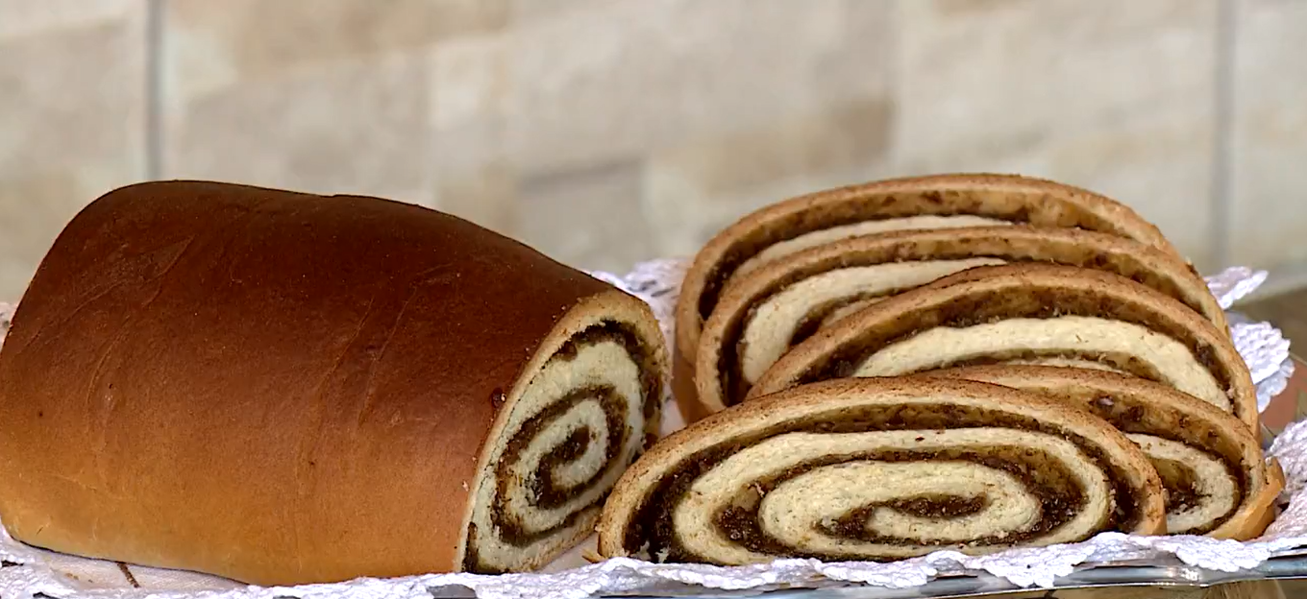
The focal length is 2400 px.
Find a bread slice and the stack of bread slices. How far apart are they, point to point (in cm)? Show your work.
Bread slice: pixel (881, 475), depth ≈ 55.1 cm
Stack of bread slices: pixel (944, 384), depth ≈ 54.3 cm
Gap in the image plane ≈ 2.5 cm
Depth gap = 55.1 − 54.3 = 0.8 cm
Distance = √(gap in the image plane² + depth gap²) = √(2.5² + 0.8²) = 2.6 cm
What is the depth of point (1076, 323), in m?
0.594
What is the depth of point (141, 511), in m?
0.566
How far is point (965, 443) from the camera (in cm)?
54.9
